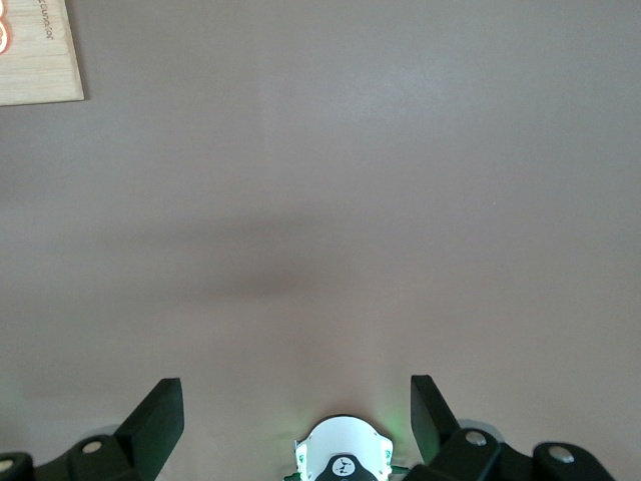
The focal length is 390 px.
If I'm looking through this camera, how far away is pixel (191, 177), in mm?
639 mm
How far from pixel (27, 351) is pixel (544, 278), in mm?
954 mm
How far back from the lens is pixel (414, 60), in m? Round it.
0.59 m
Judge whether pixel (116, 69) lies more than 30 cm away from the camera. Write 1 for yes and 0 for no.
1
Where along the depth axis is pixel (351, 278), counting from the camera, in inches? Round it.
27 in
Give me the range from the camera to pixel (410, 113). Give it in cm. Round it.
61 cm
